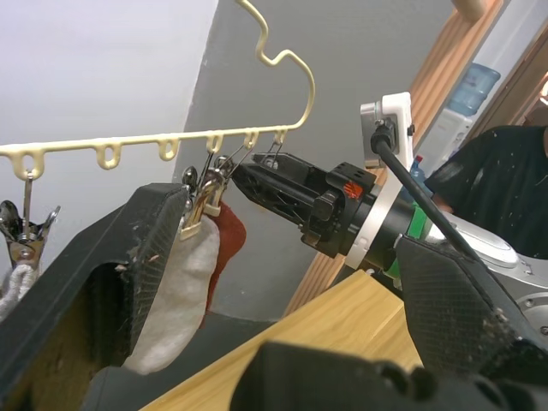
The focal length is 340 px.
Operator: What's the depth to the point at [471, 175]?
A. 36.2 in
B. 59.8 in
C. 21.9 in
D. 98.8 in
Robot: A
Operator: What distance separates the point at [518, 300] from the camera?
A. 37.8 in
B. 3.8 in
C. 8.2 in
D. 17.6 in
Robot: C
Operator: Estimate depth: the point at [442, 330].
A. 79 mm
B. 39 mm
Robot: A
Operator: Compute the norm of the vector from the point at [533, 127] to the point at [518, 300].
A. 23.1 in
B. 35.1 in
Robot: B
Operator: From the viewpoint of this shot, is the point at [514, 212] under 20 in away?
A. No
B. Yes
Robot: A
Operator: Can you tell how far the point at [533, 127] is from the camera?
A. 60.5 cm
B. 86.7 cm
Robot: B
